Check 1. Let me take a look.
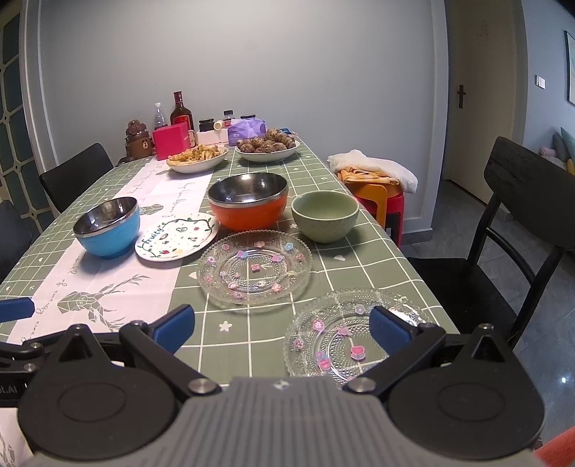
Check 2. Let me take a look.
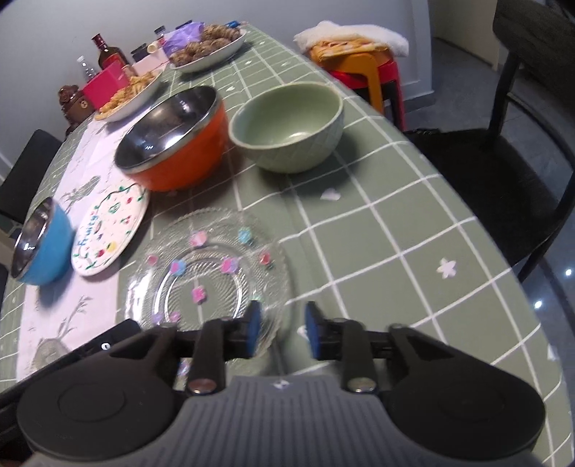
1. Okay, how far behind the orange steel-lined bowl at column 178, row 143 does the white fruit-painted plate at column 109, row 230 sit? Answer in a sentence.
The extra depth of the white fruit-painted plate at column 109, row 230 over the orange steel-lined bowl at column 178, row 143 is 7.8 cm.
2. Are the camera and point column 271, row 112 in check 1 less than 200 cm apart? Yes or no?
Yes
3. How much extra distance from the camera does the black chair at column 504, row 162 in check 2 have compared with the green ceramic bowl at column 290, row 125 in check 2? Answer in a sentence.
Depth-wise, the black chair at column 504, row 162 in check 2 exceeds the green ceramic bowl at column 290, row 125 in check 2 by 27.5 cm.
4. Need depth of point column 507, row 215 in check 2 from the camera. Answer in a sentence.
Point column 507, row 215 in check 2 sits 46.9 cm from the camera.
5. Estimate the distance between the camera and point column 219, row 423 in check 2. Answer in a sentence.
The distance between the camera and point column 219, row 423 in check 2 comes out to 4.2 cm.
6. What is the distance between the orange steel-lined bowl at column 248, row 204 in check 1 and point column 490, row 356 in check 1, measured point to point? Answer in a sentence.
The vector from the orange steel-lined bowl at column 248, row 204 in check 1 to point column 490, row 356 in check 1 has a length of 34.3 cm.
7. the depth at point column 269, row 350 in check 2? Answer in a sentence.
Along the camera's viewing axis, point column 269, row 350 in check 2 is 16.6 cm out.
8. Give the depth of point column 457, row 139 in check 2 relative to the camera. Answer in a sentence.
The distance between the camera and point column 457, row 139 in check 2 comes out to 61.7 cm.
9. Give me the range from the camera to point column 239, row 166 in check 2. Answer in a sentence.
Relative to the camera, point column 239, row 166 in check 2 sits at a depth of 27.1 cm.
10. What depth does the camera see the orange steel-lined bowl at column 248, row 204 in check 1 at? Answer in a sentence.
The range from the camera to the orange steel-lined bowl at column 248, row 204 in check 1 is 37.5 cm.
